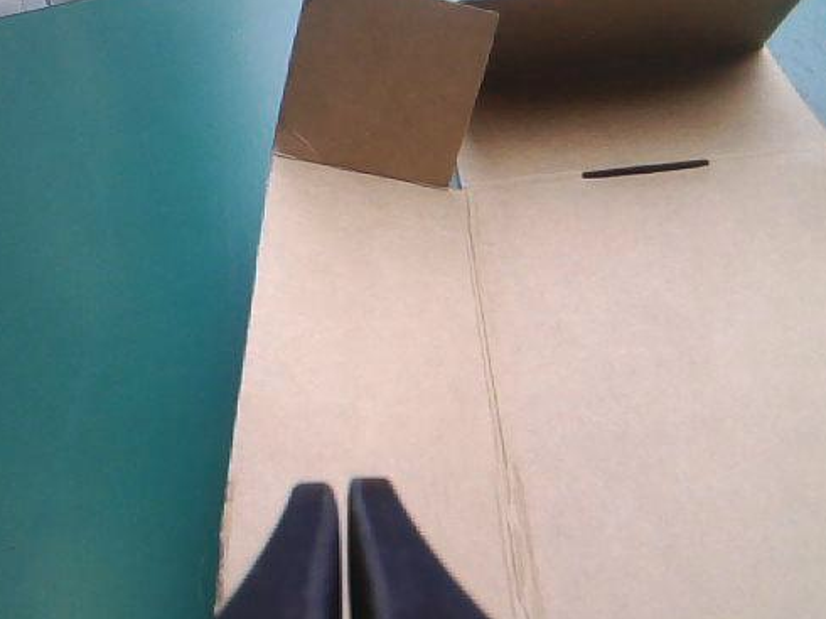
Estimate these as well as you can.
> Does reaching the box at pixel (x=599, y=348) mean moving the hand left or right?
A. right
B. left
A
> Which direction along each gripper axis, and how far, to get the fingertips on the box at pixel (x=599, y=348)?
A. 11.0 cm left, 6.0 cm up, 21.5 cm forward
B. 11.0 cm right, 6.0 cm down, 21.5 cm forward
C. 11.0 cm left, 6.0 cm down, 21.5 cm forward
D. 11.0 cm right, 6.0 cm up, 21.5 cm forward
B
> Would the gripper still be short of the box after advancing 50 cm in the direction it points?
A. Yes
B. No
B
